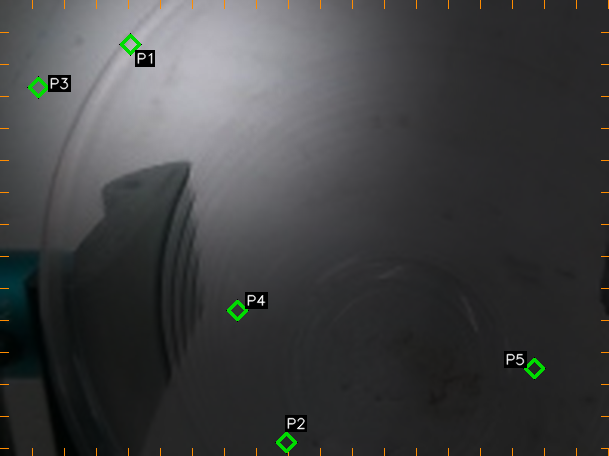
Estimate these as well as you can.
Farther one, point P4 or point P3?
Between point P4 and point P3, the object deeper in the scene is point P3.
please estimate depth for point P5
The distance between the camera and point P5 comes out to 14.2 centimetres.
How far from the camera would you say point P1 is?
The distance between the camera and point P1 comes out to 17.8 centimetres.
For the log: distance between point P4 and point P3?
Taking depth into account, point P4 and point P3 are 8.5 centimetres apart.
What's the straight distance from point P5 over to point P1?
The Euclidean distance from point P5 to point P1 measures 13.0 centimetres.
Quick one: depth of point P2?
Point P2 sits 12.5 centimetres from the camera.
